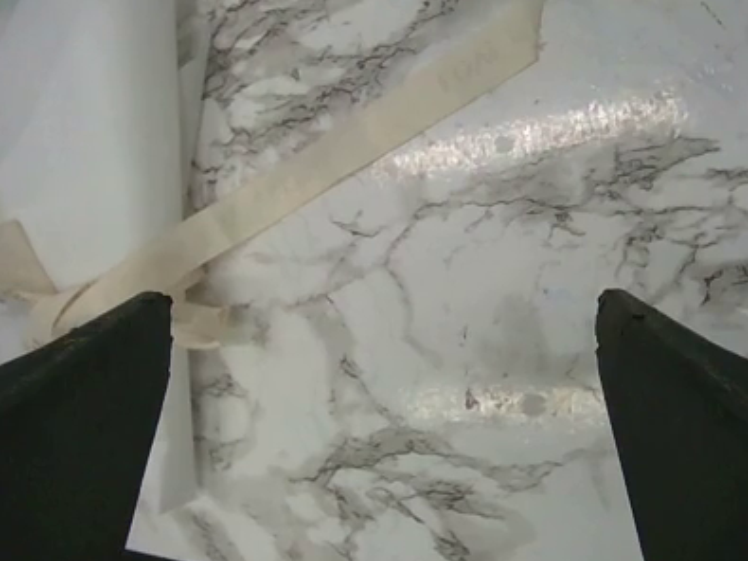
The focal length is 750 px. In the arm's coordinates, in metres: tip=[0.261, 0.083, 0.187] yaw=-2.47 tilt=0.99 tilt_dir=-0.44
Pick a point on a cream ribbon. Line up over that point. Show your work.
Cream ribbon: pixel (2, 262)
Spot straight below the gripper: (637, 249)
Error right in the picture ≈ -0.350 m
Error up in the picture ≈ -0.017 m
Picture right, in the arm's axes = (cos(yaw), sin(yaw)) = (cos(-2.47), sin(-2.47)) = (-0.783, -0.622)
Picture up, in the arm's axes = (-sin(yaw), cos(yaw)) = (0.622, -0.783)
Move = error right × picture right + error up × picture up = -0.350 × (-0.783, -0.622) + (-0.017) × (0.622, -0.783) = (0.263, 0.231) m
Target = tip + move = (0.261, 0.083) + (0.263, 0.231) = (0.524, 0.314) m
Distance to move = √(0.263² + 0.231²) = 0.350 m
Lined up before the move (within 0.02 m)? 0.350 ≥ 0.02, so no
